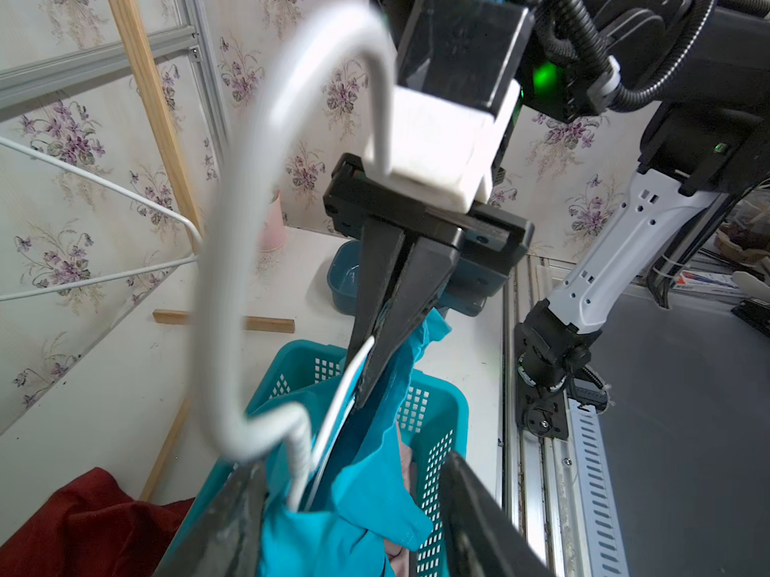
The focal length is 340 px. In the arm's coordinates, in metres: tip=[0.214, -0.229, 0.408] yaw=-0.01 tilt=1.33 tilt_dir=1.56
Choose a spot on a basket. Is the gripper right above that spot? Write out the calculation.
Basket: at (432, 414)
Going straight down, the gripper lands at: (355, 469)
Offset right in the image ~ 0.097 m
Offset up in the image ~ 0.198 m
Image right, in the arm's axes = (cos(yaw), sin(yaw)) = (cos(-0.01), sin(-0.01)) = (1.000, -0.010)
Image up, in the arm's axes = (-sin(yaw), cos(yaw)) = (0.010, 1.000)
Move = offset right * image right + offset up * image up = 0.097 * (1.000, -0.010) + 0.198 * (0.010, 1.000) = (0.099, 0.197) m
Target = tip + move = (0.214, -0.229) + (0.099, 0.197) = (0.313, -0.032) m
Distance to move = sqrt(0.099**2 + 0.197**2) = 0.220 m
Lined up (within 0.02 m)? 0.220 >= 0.02, so no
